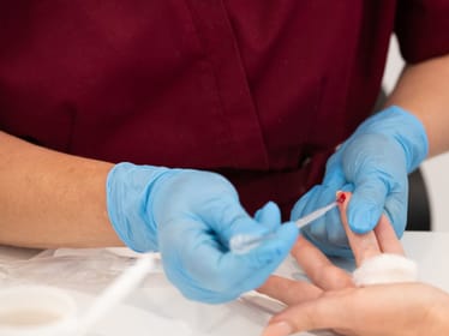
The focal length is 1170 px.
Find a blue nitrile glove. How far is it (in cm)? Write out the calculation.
Position in the image: (196, 228)
Endpoints: (107, 183), (273, 269)
Size in the image = sqrt((273 - 107)^2 + (269 - 183)^2) = 187 px
Actual size: about 15.5 cm
Distance from the camera = focal length * actual size / size in the image = 1170 * 15.5 / 187 = 97.0 cm
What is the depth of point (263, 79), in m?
1.214
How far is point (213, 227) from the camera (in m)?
0.975
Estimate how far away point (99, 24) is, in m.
1.126
